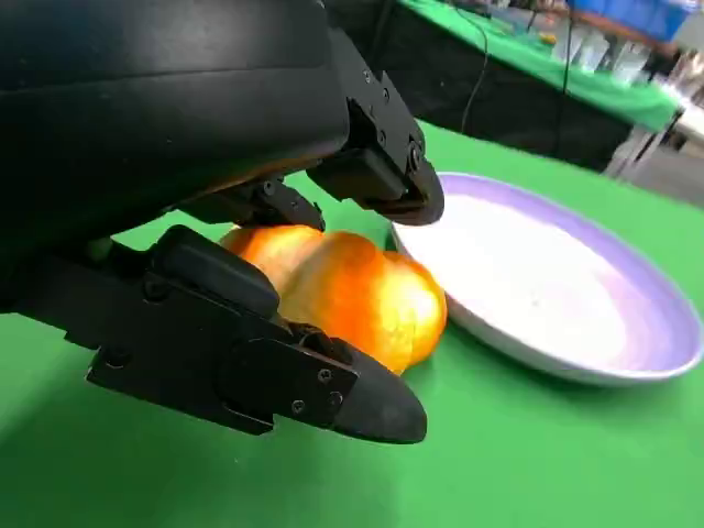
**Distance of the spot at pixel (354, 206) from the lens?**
About 0.305 metres

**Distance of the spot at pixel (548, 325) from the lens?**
About 0.248 metres

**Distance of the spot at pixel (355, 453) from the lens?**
About 0.153 metres

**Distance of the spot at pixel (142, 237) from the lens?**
About 0.219 metres

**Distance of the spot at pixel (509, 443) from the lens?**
About 0.176 metres

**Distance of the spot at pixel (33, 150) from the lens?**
About 0.053 metres

